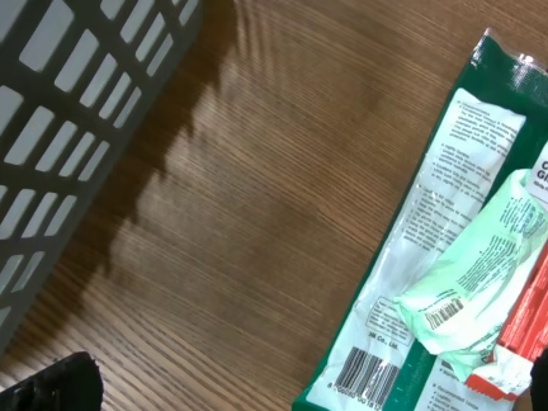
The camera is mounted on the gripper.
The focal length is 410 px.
Of left or right, which half of the picture contains the part of the grey basket at (x=41, y=74)? left
Which side edge, left or right, could the grey basket at (x=41, y=74) reach with the shorter sideways trip? left
Sweeping sideways from the photo's centre, which direction gets you to the green packet at (x=384, y=400) before you hit the edge, right or left? right
